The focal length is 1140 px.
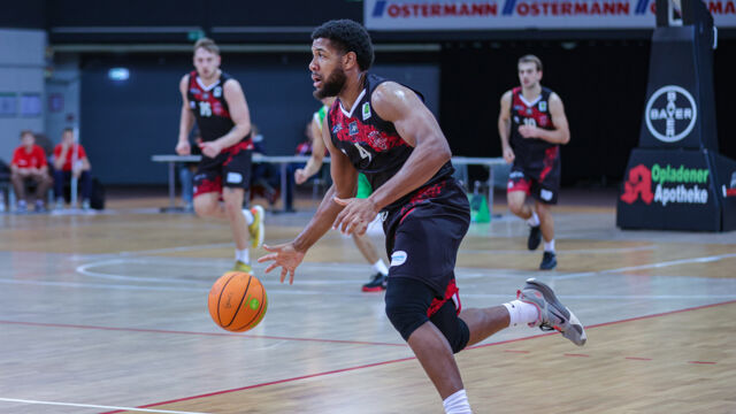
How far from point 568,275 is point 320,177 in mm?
17350

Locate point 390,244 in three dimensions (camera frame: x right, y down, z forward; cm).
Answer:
(10, 17, 505)

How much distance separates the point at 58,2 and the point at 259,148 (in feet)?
35.2

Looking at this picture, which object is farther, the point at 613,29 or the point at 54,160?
the point at 613,29

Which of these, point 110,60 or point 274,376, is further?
point 110,60

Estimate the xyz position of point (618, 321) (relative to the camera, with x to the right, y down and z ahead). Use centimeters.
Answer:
(174, 80, 796)

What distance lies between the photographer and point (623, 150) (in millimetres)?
32219

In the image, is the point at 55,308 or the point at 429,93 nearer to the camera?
the point at 55,308

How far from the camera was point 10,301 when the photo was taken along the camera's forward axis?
9.23 m

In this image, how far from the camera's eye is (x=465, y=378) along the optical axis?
5.88 meters

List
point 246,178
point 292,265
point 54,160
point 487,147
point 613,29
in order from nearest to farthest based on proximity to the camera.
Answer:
1. point 292,265
2. point 246,178
3. point 54,160
4. point 613,29
5. point 487,147

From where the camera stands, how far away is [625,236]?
15914 millimetres

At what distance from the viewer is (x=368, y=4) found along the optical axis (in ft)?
91.6

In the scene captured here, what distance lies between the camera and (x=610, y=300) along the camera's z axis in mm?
9109

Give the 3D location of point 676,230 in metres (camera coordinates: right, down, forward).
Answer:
(4.43, 0.34, 16.39)

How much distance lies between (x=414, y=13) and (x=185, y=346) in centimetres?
2187

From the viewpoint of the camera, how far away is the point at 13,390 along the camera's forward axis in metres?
5.65

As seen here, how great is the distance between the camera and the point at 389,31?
29.2 m

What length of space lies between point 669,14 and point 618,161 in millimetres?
16034

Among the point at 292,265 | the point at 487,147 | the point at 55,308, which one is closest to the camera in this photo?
the point at 292,265

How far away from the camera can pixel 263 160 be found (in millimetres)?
21109

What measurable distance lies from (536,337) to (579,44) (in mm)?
25230

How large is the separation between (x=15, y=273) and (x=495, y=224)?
9386 millimetres
